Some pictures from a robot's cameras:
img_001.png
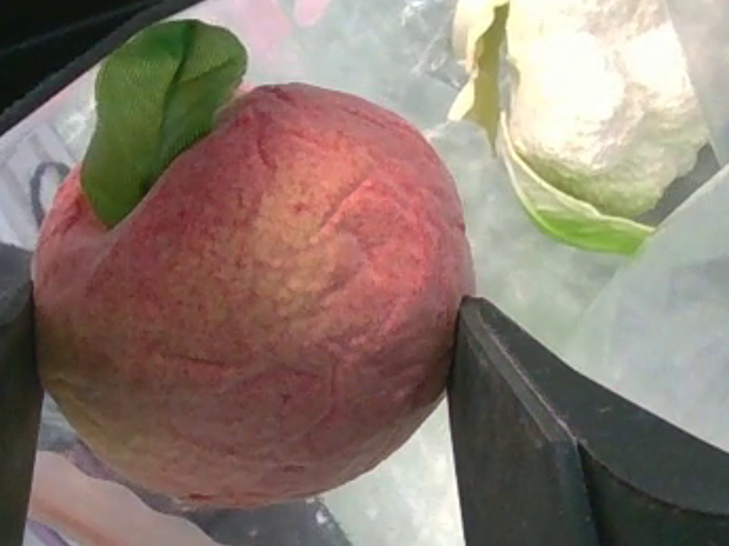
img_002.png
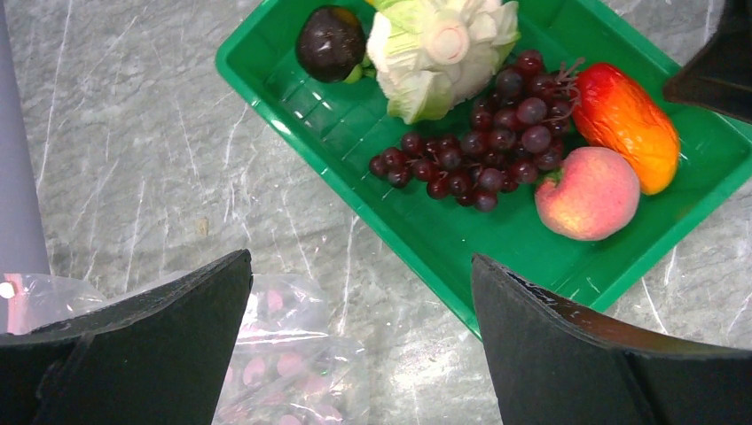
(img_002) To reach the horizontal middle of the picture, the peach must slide left.
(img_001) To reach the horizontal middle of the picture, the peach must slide right.
